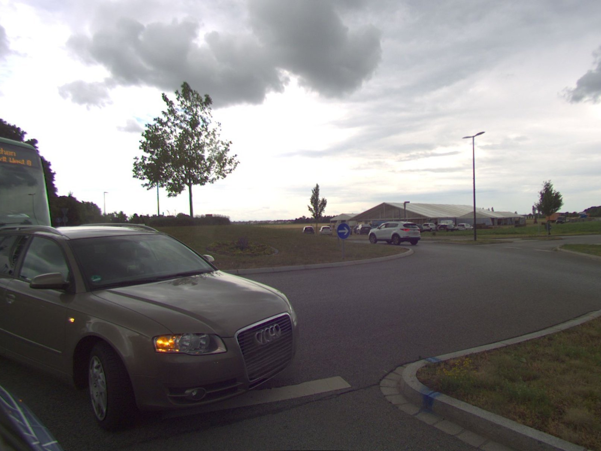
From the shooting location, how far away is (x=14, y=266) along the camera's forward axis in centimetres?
365

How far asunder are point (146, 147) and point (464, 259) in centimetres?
1757

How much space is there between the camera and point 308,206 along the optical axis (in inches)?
1614

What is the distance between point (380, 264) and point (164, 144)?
13.8 meters

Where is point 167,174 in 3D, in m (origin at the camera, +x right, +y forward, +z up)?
(-7.41, 21.35, 2.75)

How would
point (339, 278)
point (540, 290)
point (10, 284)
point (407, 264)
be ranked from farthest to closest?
point (407, 264)
point (339, 278)
point (540, 290)
point (10, 284)

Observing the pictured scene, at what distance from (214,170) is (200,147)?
7.86ft

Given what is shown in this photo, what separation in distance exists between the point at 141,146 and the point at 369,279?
55.5 feet

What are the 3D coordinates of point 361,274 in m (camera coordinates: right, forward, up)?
(1.64, 9.95, -1.28)

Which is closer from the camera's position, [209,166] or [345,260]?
[345,260]

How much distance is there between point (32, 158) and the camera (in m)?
7.97

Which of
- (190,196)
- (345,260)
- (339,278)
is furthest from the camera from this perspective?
(190,196)

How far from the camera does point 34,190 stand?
8.11m

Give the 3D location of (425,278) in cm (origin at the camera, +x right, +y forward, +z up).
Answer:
(312, 925, -128)

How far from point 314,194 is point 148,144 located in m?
22.5

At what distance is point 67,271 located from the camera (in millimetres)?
4003

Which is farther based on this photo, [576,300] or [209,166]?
[209,166]

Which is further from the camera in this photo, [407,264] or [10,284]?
[407,264]

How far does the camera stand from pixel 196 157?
62.2 ft

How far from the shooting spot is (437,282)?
853 centimetres

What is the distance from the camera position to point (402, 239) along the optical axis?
1007 inches

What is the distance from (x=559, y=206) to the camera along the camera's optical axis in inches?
1594

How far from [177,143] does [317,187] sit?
22.1 meters
